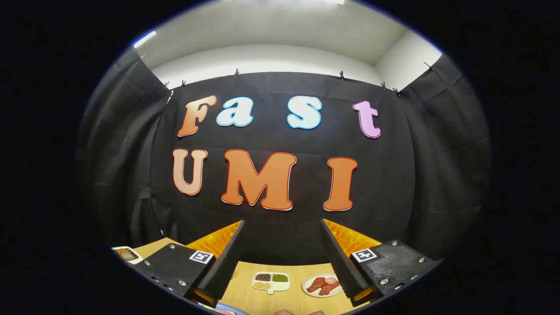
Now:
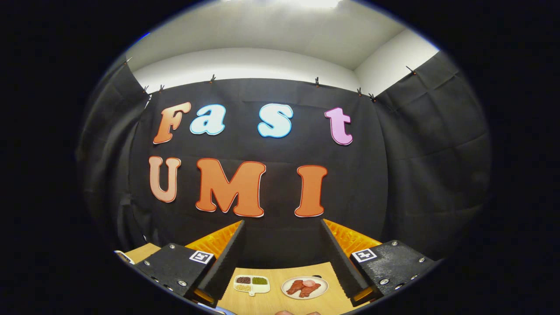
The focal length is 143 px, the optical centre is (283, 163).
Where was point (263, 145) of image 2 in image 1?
[292, 137]
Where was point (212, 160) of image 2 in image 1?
[240, 151]
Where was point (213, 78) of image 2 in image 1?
[237, 72]
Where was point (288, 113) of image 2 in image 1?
[317, 106]
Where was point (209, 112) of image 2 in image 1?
[236, 104]
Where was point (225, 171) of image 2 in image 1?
[254, 163]
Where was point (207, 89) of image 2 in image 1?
[231, 82]
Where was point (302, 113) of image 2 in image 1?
[330, 105]
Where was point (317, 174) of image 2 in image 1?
[348, 166]
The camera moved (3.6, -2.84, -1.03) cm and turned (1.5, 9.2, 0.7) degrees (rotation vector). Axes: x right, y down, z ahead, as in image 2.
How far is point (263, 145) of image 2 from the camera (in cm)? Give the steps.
Match in image 1: (292, 137)
Lens distortion: small
With the camera's turn undone = (292, 137) rotated by (-1.5, -9.2, -0.7) degrees = (269, 141)
Disparity in x = 269 - 263 = 6 px, too small to triangulate
Estimated depth ≈ 71.4 cm
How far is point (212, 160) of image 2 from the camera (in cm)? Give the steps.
Match in image 1: (240, 151)
Lens distortion: too large to triangulate
Estimated depth ≈ 68.2 cm
